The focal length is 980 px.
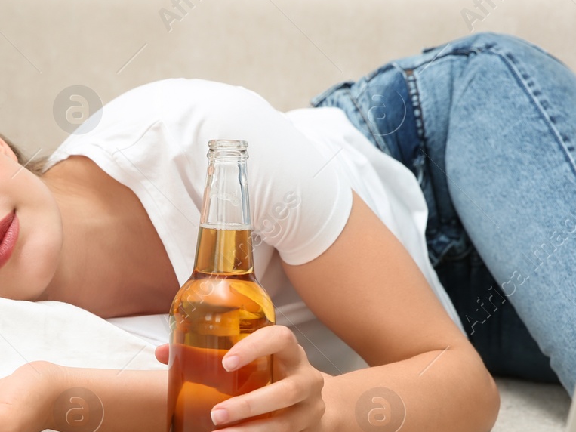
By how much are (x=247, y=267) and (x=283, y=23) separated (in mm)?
1194

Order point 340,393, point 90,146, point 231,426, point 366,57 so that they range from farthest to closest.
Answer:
point 366,57
point 90,146
point 340,393
point 231,426

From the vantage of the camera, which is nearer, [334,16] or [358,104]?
[358,104]

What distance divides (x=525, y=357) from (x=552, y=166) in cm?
32

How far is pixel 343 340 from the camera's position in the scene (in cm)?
101

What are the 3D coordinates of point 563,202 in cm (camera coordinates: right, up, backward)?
(30, 1, -109)

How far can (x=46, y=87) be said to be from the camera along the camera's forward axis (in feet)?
6.12

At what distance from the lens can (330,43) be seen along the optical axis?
1807 mm

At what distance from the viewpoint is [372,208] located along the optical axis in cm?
114

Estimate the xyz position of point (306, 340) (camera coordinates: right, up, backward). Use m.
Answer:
(0.02, -0.14, -1.10)

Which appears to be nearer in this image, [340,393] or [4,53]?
[340,393]

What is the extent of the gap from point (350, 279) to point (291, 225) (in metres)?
0.08

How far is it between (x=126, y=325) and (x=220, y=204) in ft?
1.24

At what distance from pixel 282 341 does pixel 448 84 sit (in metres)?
0.70

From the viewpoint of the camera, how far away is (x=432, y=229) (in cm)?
131

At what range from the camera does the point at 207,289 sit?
2.20 ft

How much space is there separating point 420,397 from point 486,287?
49 cm

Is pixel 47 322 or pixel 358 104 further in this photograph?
pixel 358 104

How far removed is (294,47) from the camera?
5.95 ft

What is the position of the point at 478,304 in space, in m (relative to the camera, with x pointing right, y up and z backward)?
(0.25, -0.12, -1.33)

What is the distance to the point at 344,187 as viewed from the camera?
993 millimetres

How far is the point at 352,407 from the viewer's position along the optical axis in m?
0.82

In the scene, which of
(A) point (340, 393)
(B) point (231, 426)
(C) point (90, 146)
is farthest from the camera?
(C) point (90, 146)
